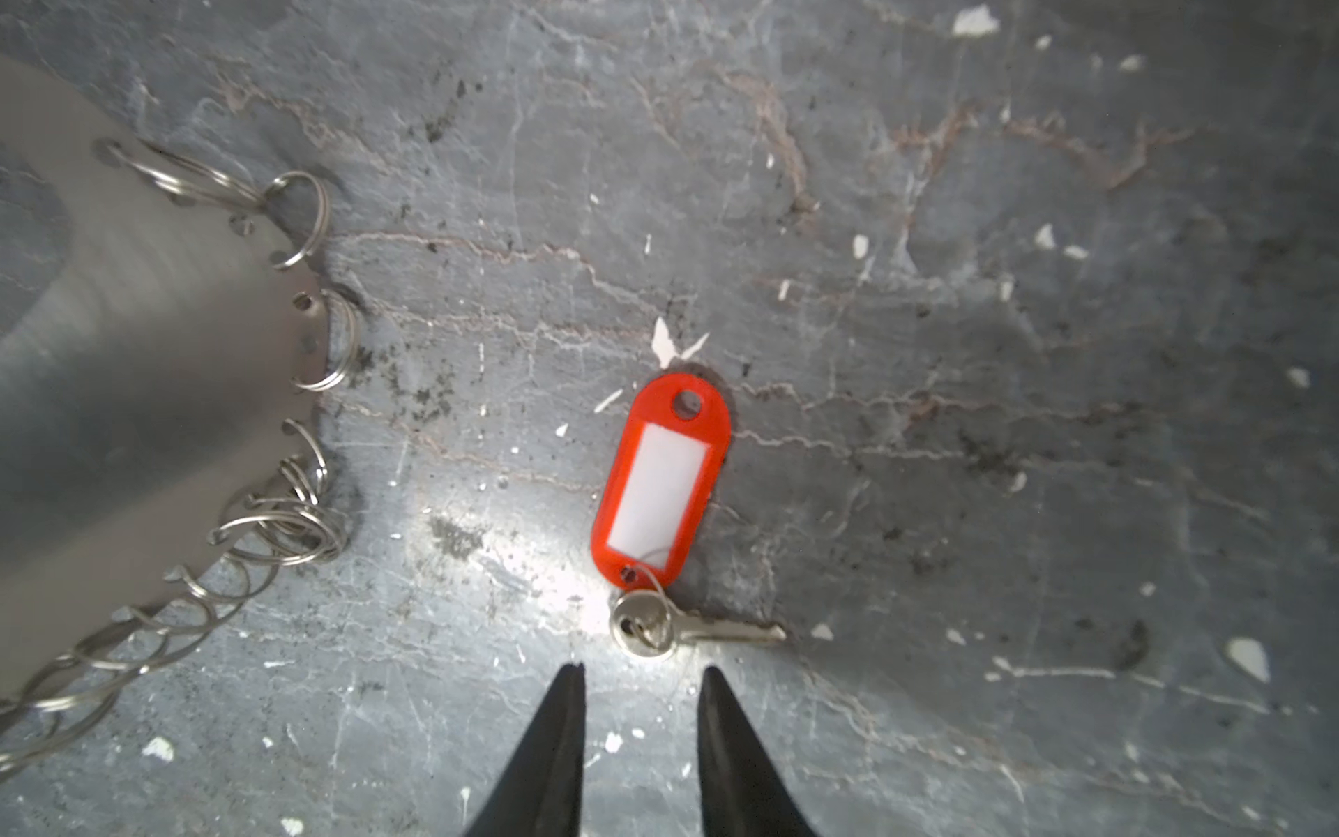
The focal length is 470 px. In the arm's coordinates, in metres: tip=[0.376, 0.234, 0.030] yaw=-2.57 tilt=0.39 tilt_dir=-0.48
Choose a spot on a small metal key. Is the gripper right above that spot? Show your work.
Small metal key: pixel (648, 626)
Where the gripper would land: (649, 640)
Offset right in the picture ≈ 0.000 m
Offset up in the picture ≈ 0.004 m
Picture right, in the arm's axes = (cos(yaw), sin(yaw)) = (cos(-2.57), sin(-2.57)) = (-0.841, -0.541)
Picture up, in the arm's axes = (-sin(yaw), cos(yaw)) = (0.541, -0.841)
Move = offset right × picture right + offset up × picture up = 0.000 × (-0.841, -0.541) + 0.004 × (0.541, -0.841) = (0.002, -0.003) m
Target = tip + move = (0.376, 0.234) + (0.002, -0.003) = (0.378, 0.231) m
Length of the move = √(0.002² + (-0.003)²) = 0.004 m
Lined up (within 0.02 m)? 0.004 < 0.02, so yes
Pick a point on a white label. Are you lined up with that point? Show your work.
White label: pixel (667, 463)
Where the gripper would land: (649, 640)
Offset right in the picture ≈ 0.004 m
Offset up in the picture ≈ 0.039 m
Picture right, in the arm's axes = (cos(yaw), sin(yaw)) = (cos(-2.57), sin(-2.57)) = (-0.841, -0.541)
Picture up, in the arm's axes = (-sin(yaw), cos(yaw)) = (0.541, -0.841)
Move = offset right × picture right + offset up × picture up = 0.004 × (-0.841, -0.541) + 0.039 × (0.541, -0.841) = (0.018, -0.035) m
Target = tip + move = (0.376, 0.234) + (0.018, -0.035) = (0.394, 0.199) m
Length of the move = √(0.018² + (-0.035)²) = 0.039 m
Lined up (within 0.02 m)? 0.039 ≥ 0.02, so no
